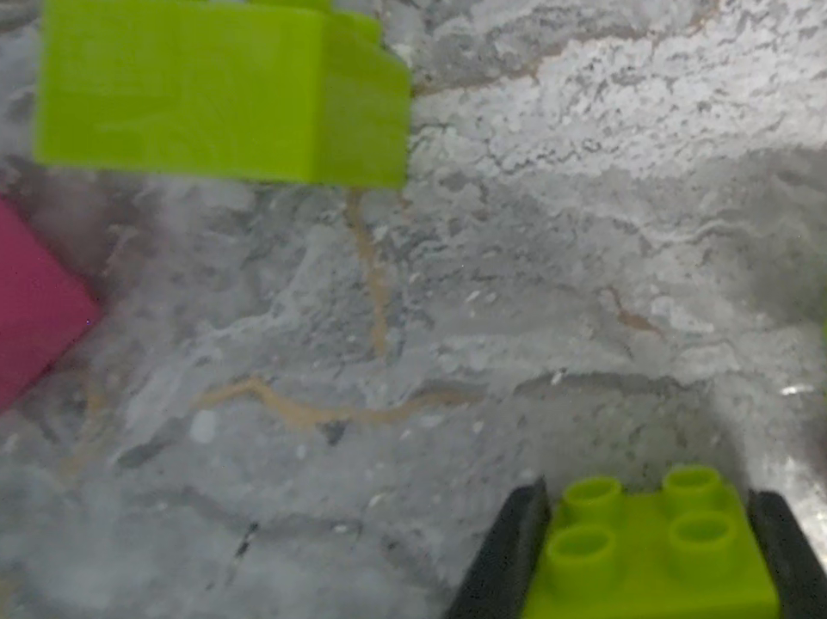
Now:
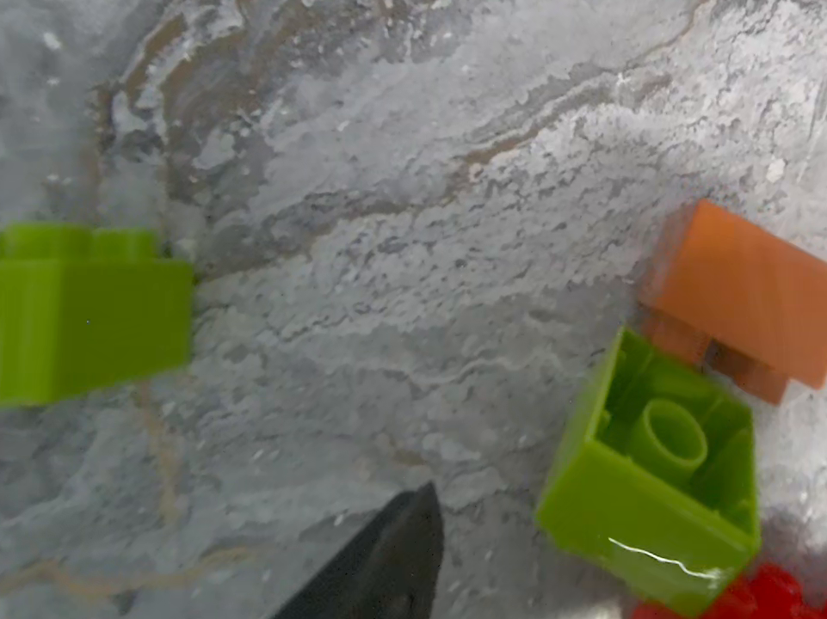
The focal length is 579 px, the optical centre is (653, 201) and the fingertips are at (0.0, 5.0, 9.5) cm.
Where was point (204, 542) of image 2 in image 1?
[415, 382]
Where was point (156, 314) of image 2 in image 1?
[385, 117]
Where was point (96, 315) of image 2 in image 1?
[344, 98]
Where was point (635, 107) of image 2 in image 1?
out of view
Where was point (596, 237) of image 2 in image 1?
out of view
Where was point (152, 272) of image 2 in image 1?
[385, 68]
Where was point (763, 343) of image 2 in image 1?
out of view
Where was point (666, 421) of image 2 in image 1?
out of view
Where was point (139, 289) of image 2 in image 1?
[375, 82]
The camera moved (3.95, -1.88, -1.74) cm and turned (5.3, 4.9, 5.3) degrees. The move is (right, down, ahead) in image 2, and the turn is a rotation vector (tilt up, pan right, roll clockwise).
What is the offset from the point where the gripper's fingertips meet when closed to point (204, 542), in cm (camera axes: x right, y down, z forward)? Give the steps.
In image 1: (415, 382)
Lens distortion: small
Corrected for the turn = (415, 382) rotated by (-5.3, -4.9, -5.3) degrees = (367, 477)
Shift in x = 367 - 204 = 163 px
Pixels from centre = 367 - 653 = -286 px
Depth = (focal length · move right - pixels from centre · move ahead) / shift = (579 · 3.95 - (-286) · (-1.74)) / 163 = (2287.05 - 497.64) / 163 = 1789.41 / 163 = 11.0 cm
Right of the camera ≈ -8.5 cm
Down from the camera ≈ 6.1 cm
From the fingertips = (right, down, depth) - fingertips = (-8.5, 6.1, 11.0) - (0.0, 5.0, 9.5) = (-8.5, 1.1, 1.5) cm
Between the fingers? no
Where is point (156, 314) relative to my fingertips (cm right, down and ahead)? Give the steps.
In image 1: (385, 117)
Lens distortion: small
Corrected for the turn = (385, 117) rotated by (-5.3, -4.9, -5.3) degrees = (320, 197)
Shift in x = 320 - 156 = 164 px
Pixels from centre = 320 - 653 = -333 px
Depth = (focal length · move right - pixels from centre · move ahead) / shift = (579 · 3.95 - (-333) · (-1.74)) / 164 = (2287.05 - 579.42) / 164 = 1707.63 / 164 = 10.4 cm
Right of the camera = (x - centre x) · depth / focal length = (156 - 653) · 10.4 / 579 = -8.9 cm
Down from the camera = (y - centre y) · depth / focal length = (314 - 201) · 10.4 / 579 = 2.0 cm
From the fingertips = (right, down, depth) - fingertips = (-8.9, 2.0, 10.4) - (0.0, 5.0, 9.5) = (-8.9, -3.0, 0.9) cm
Between the fingers? no
